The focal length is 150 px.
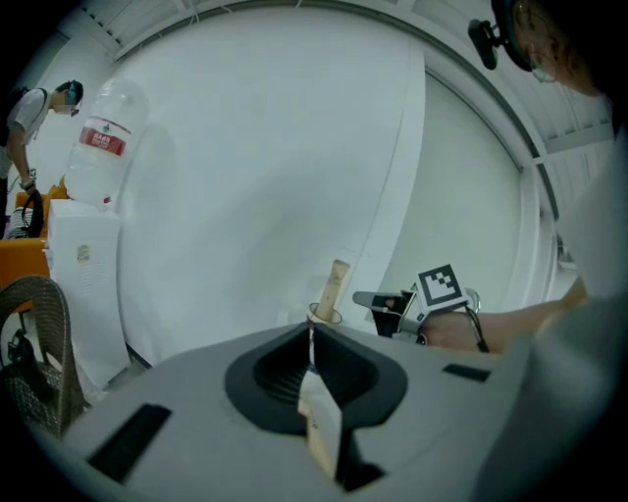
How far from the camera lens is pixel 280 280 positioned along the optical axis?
0.399m

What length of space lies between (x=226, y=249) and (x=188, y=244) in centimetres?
13.6

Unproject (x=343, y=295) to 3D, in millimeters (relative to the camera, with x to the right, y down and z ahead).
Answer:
(88, 129, 411)

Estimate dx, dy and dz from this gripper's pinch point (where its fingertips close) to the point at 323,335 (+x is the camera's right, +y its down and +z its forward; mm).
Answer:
(-1, 4, -19)

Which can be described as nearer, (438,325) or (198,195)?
(438,325)

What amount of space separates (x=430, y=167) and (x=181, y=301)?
1.185 meters

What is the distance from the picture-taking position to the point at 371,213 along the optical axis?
1.299 feet

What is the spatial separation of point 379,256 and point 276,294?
1.030 feet

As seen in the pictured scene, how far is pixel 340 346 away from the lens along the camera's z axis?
0.074m

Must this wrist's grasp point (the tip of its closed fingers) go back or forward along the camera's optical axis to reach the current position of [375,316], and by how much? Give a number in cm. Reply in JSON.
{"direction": "forward", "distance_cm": 15.2}

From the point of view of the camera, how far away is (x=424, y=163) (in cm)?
55.2

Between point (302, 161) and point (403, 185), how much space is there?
1.023 ft

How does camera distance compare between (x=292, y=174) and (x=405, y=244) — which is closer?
(x=292, y=174)

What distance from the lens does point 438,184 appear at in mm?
561

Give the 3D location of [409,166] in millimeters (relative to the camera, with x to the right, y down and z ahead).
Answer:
(308, -273, 388)

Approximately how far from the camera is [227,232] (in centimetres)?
38.1

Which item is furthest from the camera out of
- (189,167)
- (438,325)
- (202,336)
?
(202,336)

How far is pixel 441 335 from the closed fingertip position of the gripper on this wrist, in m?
0.207

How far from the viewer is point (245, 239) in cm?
38.5

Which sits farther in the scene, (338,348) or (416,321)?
(416,321)

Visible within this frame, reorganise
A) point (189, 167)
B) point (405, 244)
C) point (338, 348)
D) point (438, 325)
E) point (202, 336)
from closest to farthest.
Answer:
point (338, 348), point (438, 325), point (189, 167), point (202, 336), point (405, 244)

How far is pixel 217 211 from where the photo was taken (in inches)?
14.74

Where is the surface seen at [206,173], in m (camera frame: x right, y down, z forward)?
(-0.324, -0.238, 0.362)

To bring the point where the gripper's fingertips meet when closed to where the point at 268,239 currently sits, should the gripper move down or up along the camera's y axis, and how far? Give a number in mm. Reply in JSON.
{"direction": "up", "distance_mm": 84}

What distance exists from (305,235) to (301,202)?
0.297 feet

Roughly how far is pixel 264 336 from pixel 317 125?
1.704 feet

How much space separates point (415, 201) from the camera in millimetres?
561
